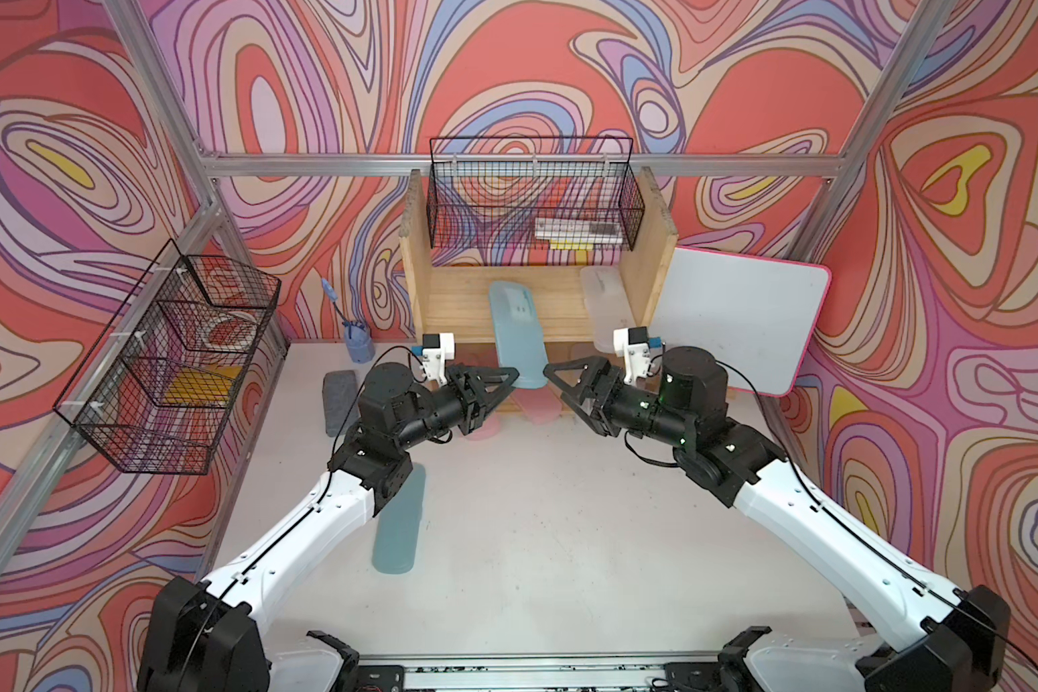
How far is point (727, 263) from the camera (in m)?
1.010
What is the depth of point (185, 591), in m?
0.423
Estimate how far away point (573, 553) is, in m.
0.893
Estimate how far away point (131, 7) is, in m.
0.720
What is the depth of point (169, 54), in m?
0.784
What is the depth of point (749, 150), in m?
0.920
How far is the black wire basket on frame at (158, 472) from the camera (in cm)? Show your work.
Actual size: about 13.0 cm
Edge pixels: (111, 470), (206, 473)
Apparent size = sqrt((206 - 111)^2 + (473 - 470)^2) = 95 px
Focal length: about 490 px
Distance = focal length * actual size / apparent size = 490 * 13.0 / 95 = 67.1 cm
